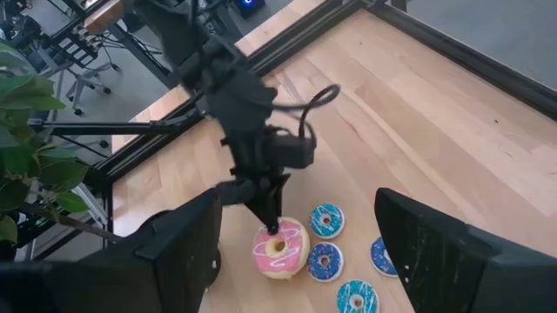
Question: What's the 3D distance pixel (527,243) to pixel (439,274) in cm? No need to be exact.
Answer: ~33 centimeters

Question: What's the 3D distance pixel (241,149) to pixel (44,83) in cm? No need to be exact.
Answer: ~20 centimeters

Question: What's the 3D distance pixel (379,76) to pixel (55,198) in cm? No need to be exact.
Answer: ~49 centimeters

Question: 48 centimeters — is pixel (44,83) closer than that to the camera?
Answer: Yes.

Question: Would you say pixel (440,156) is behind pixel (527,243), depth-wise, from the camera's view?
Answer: Yes.

